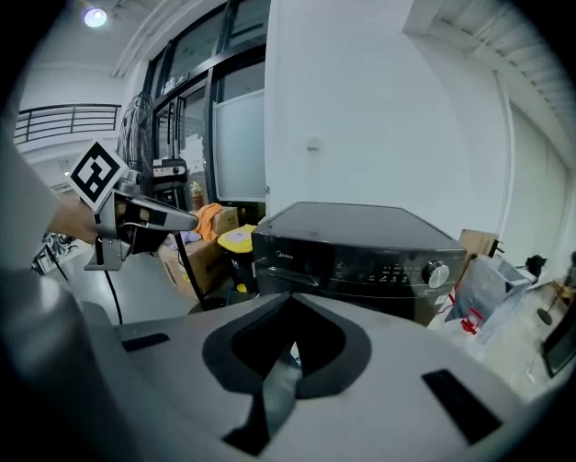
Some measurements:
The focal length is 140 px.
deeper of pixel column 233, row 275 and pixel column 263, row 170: Pixel column 263, row 170.
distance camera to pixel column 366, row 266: 0.281 metres.
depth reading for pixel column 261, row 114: 1.164 metres.
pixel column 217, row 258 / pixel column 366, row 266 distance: 1.243 metres.
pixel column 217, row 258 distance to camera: 1.197 metres.
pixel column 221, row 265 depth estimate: 1.263 metres.
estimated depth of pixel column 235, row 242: 0.976 metres.
